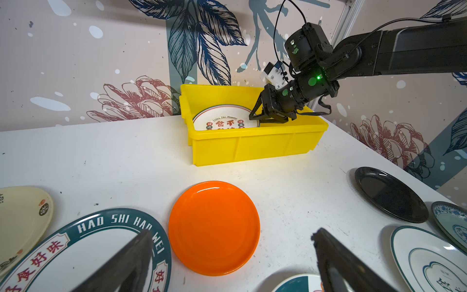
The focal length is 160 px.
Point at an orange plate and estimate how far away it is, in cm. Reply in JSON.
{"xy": [214, 218], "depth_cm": 29.2}
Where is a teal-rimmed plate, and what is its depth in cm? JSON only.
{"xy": [67, 258], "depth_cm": 21.6}
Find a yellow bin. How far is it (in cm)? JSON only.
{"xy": [219, 146], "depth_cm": 36.3}
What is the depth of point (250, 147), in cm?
39.7
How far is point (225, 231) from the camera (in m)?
0.278
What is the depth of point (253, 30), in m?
0.527
